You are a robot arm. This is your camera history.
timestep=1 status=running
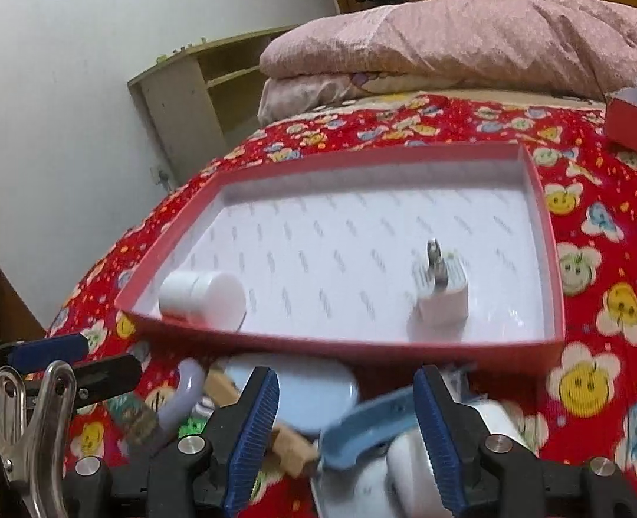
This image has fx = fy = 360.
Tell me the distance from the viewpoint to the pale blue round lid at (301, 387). 17cm
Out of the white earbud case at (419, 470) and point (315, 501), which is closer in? The white earbud case at (419, 470)
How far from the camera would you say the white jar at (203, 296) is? 20cm
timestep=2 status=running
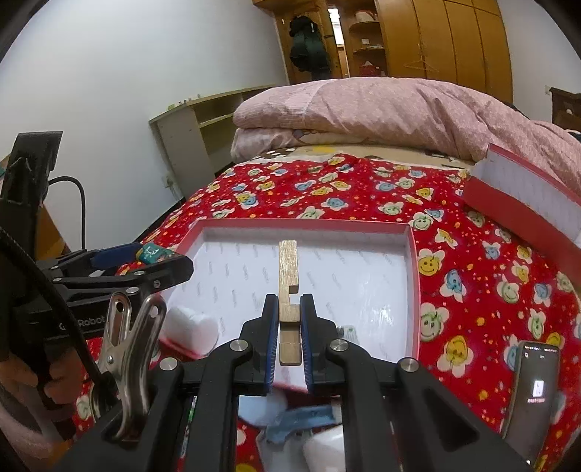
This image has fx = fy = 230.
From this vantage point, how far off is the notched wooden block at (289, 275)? 13cm
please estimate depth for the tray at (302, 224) 27cm
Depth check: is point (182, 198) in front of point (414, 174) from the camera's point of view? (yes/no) No
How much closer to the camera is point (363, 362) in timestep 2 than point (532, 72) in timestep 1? 46cm
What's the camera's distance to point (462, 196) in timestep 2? 29cm
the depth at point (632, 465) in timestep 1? 9cm
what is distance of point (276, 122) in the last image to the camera 70cm
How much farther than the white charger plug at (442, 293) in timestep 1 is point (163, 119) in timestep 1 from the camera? 123cm
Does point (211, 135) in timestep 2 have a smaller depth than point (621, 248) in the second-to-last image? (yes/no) No
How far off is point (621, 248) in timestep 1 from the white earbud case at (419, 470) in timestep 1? 19cm
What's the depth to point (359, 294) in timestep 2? 21cm
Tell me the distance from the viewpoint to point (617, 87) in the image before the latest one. 43cm
